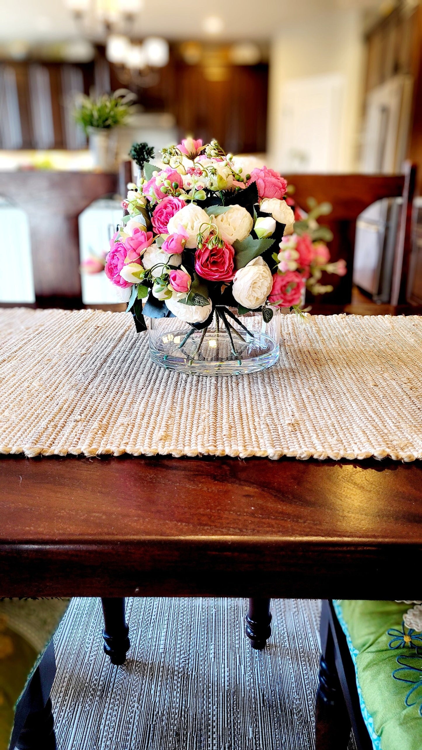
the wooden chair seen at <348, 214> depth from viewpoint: 220.7 cm
